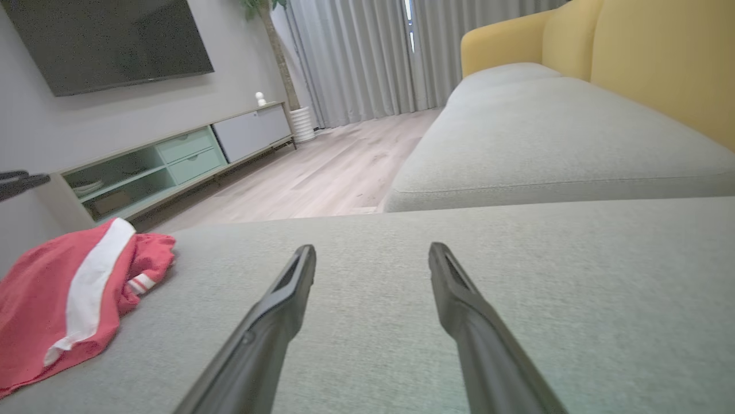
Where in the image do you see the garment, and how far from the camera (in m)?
(64,299), 0.282 m

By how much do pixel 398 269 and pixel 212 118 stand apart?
9.278ft

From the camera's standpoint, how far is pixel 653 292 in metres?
0.171

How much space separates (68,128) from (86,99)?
22.4cm

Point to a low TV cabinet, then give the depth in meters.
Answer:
(173, 161), 1.867 meters

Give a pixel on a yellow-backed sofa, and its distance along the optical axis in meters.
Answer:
[632, 58], 0.769 meters

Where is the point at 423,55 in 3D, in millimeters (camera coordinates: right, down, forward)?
(601, -1901, 3064)

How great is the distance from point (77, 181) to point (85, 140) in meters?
0.298

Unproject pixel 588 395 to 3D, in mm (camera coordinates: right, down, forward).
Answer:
(105, 79, 131)

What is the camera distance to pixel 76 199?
1.464 metres

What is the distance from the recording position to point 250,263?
0.325 metres

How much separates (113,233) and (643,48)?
122.0 centimetres

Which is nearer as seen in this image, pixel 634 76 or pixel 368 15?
pixel 634 76

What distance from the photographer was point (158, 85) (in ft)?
6.837

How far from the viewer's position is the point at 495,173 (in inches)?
18.91

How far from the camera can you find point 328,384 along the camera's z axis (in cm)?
16.9

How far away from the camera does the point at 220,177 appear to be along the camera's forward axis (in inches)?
105.23

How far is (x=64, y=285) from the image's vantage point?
291mm

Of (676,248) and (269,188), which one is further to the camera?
(269,188)

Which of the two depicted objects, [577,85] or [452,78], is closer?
[577,85]
